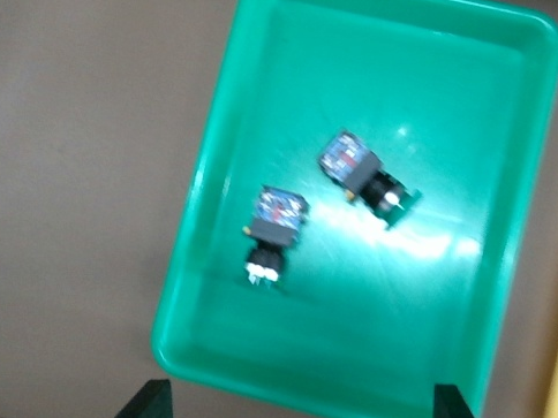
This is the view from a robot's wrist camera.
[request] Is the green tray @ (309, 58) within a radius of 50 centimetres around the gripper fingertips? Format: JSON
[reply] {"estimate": true}
